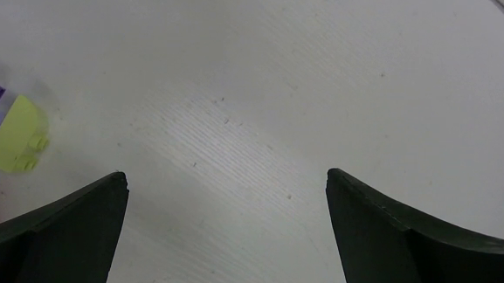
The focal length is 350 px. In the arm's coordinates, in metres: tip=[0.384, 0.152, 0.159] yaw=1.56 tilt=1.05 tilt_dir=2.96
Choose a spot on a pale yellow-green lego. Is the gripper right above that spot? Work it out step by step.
Pale yellow-green lego: at (20, 139)
Going straight down, the gripper lands at: (183, 182)
Offset right in the picture ≈ -0.108 m
Offset up in the picture ≈ 0.026 m
Picture right, in the arm's axes = (cos(yaw), sin(yaw)) = (cos(1.56), sin(1.56)) = (0.011, 1.000)
Picture up, in the arm's axes = (-sin(yaw), cos(yaw)) = (-1.000, 0.011)
Move = offset right × picture right + offset up × picture up = -0.108 × (0.011, 1.000) + 0.026 × (-1.000, 0.011) = (-0.027, -0.108) m
Goal = tip + move = (0.384, 0.152) + (-0.027, -0.108) = (0.357, 0.044) m
Distance to move = √((-0.027)² + (-0.108)²) = 0.111 m
Lined up (within 0.02 m)? 0.111 ≥ 0.02, so no
